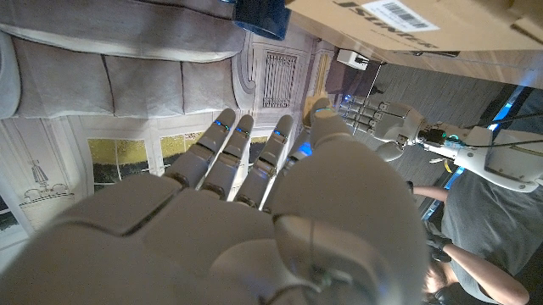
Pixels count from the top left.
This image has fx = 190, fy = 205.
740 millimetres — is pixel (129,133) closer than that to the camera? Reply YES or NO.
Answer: YES
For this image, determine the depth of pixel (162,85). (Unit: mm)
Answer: 537 millimetres
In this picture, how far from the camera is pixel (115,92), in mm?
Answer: 524 millimetres
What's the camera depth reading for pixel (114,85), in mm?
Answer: 519 millimetres
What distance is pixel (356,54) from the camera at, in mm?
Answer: 826 millimetres
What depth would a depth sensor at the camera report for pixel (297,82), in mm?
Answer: 804 millimetres
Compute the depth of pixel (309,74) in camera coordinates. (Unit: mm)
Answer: 826 millimetres
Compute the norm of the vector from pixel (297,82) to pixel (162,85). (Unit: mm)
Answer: 515 millimetres
